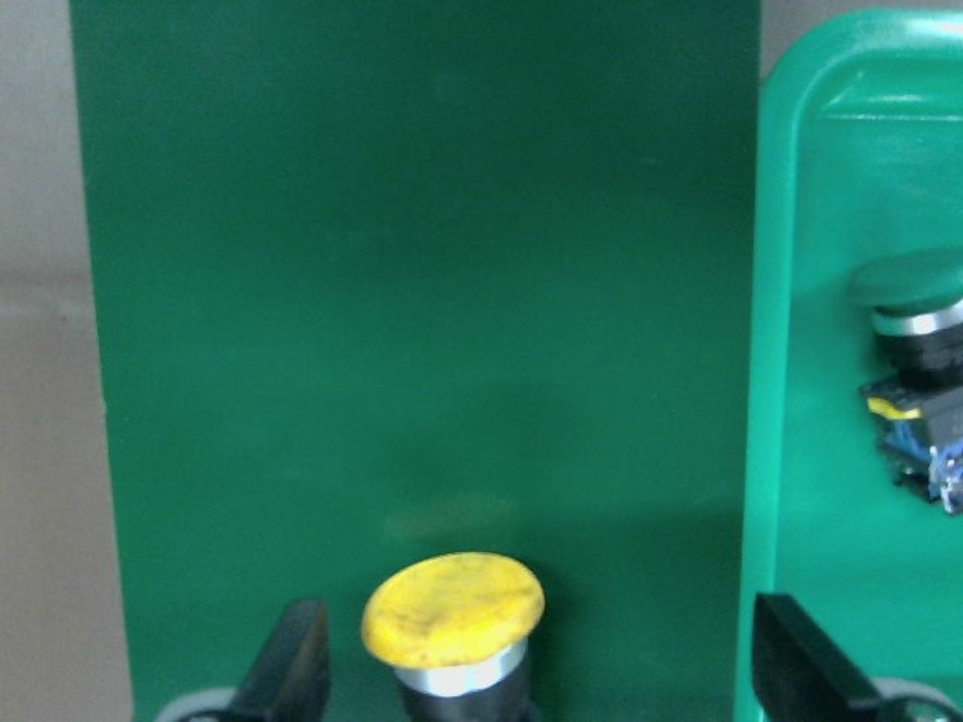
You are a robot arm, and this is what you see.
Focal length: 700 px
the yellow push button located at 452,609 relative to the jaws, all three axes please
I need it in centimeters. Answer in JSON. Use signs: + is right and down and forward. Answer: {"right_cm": -1.9, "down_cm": -0.5, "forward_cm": -1.0}
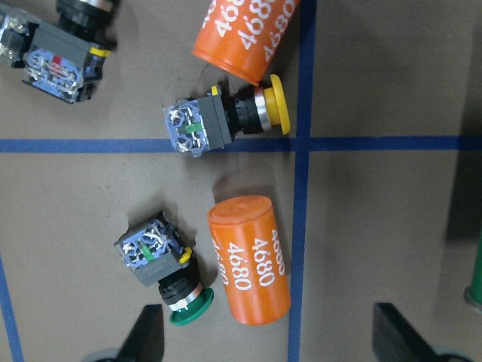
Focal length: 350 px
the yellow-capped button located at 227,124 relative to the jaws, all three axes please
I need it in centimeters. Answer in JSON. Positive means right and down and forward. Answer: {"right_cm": -2.3, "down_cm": -8.7, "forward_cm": 7.5}
